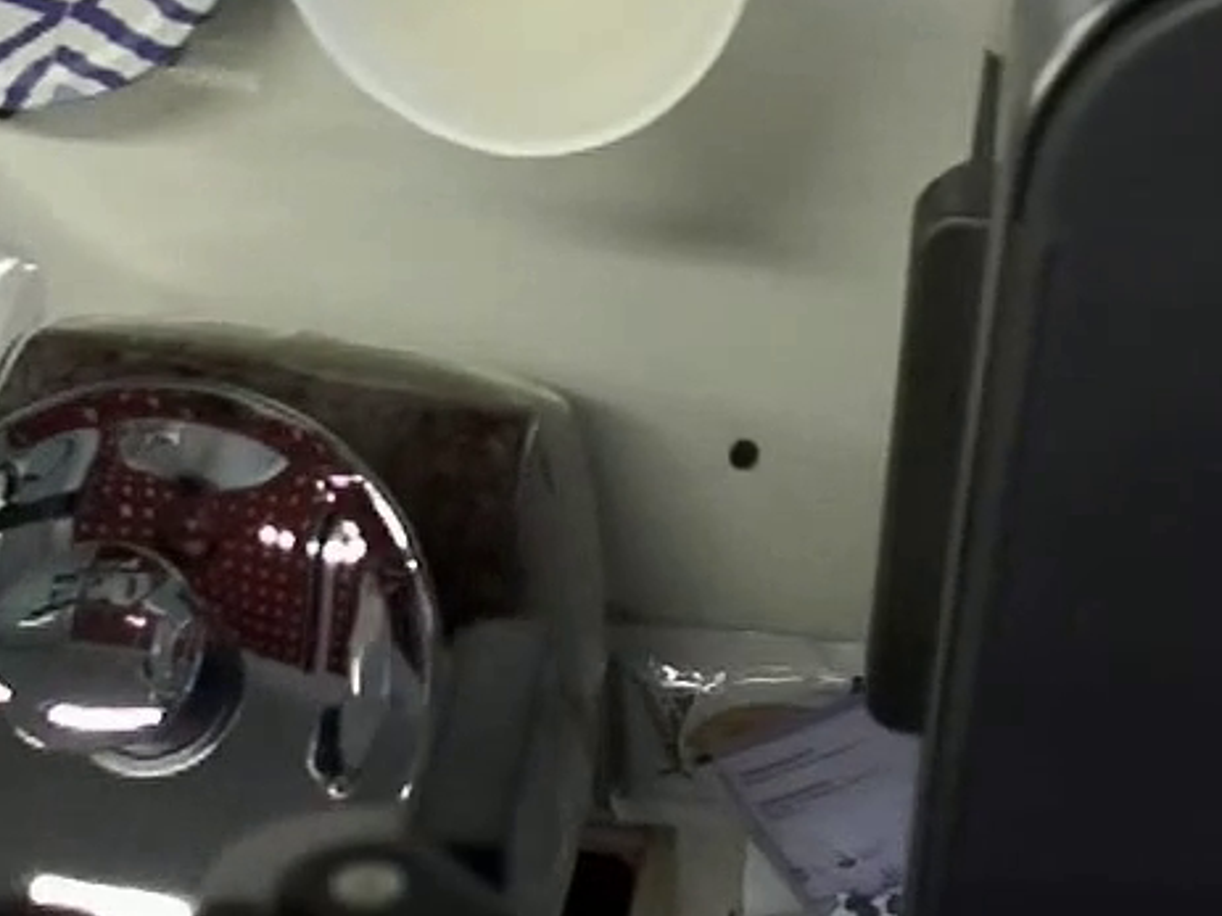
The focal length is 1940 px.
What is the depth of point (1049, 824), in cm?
29.7
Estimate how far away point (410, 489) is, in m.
0.431
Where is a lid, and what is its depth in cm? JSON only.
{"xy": [141, 608], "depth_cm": 39.3}
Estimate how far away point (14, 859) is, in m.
0.385
